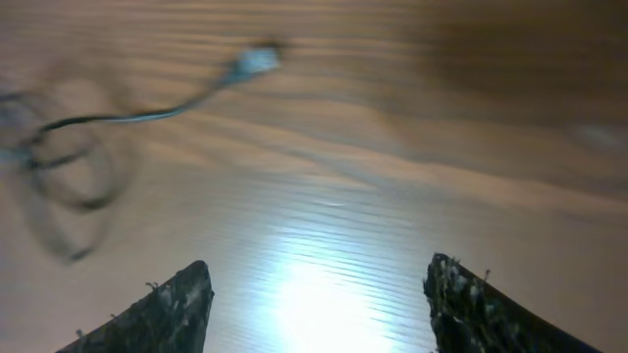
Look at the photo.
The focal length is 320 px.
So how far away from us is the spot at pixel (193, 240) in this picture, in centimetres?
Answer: I'd say 23.7 centimetres.
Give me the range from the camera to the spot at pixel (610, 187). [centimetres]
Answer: The depth is 16.3 centimetres.
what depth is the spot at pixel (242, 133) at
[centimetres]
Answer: Around 21.7 centimetres.
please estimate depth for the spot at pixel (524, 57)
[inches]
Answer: I'd say 6.6 inches.
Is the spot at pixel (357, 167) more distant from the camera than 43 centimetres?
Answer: No
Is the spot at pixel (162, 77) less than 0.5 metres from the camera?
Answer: Yes
